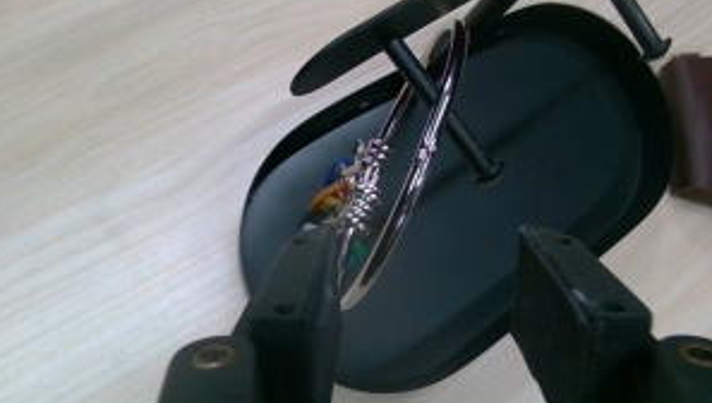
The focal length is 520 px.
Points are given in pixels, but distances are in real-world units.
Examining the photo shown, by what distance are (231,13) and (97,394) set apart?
0.22m

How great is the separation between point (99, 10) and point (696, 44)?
415 mm

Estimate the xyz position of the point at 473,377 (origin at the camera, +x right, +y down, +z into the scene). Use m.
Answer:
(0.068, 0.102, 0.292)

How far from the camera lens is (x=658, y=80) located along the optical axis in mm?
337

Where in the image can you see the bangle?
(418, 147)

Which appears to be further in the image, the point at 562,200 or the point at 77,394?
the point at 562,200

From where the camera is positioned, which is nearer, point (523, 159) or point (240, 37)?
point (240, 37)

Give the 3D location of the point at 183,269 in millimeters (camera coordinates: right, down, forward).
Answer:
(-89, 36, 271)

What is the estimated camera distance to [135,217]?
0.894 feet

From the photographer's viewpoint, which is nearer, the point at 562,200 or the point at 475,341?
the point at 475,341

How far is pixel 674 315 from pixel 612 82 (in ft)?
0.54

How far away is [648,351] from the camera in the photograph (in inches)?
2.72

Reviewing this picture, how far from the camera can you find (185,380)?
65 mm

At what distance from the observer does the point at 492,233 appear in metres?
0.32

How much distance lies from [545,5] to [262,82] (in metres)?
0.18

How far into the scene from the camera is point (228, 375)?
0.07m

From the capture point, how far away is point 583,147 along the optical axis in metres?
0.35

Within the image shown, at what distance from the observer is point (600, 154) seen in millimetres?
348
